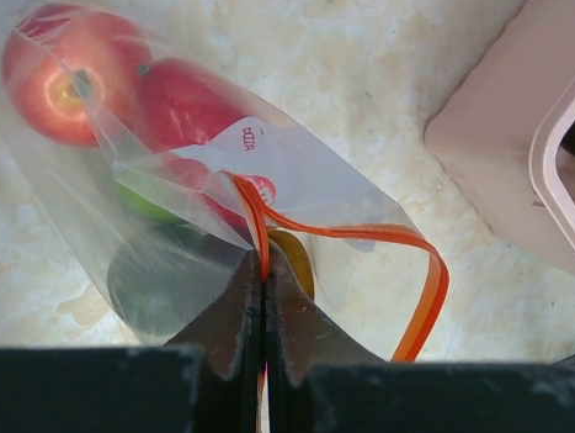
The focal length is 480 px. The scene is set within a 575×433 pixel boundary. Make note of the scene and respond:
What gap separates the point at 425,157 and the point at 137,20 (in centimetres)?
27.7

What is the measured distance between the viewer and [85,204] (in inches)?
12.79

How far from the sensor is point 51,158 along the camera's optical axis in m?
0.311

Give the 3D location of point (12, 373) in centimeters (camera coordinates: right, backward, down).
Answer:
(-1.9, -3.3, 1.1)

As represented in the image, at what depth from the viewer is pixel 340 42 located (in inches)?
15.16

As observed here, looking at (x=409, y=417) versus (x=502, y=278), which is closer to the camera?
(x=409, y=417)

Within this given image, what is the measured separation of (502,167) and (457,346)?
10.00 inches

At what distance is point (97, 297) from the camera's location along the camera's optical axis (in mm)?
348

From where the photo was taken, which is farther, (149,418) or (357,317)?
(357,317)

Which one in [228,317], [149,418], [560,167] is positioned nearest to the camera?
[149,418]

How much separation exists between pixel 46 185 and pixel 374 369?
32.9 cm

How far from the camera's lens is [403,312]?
48.2cm

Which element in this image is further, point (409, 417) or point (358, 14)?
point (358, 14)

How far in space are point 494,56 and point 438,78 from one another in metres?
0.052

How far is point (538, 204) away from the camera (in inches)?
13.40

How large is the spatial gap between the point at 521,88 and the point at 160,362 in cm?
38.7

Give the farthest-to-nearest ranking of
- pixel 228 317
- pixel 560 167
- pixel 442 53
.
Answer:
pixel 560 167 → pixel 442 53 → pixel 228 317

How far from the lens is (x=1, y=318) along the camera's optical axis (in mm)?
323

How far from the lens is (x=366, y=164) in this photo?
0.424 m

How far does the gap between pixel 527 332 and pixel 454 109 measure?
0.307 m

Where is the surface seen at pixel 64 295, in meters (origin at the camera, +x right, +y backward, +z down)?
(-0.160, -0.338, 0.057)

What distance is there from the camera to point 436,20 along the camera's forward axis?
0.420 meters

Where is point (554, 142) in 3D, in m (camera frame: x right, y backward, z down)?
(0.166, -0.304, -0.046)
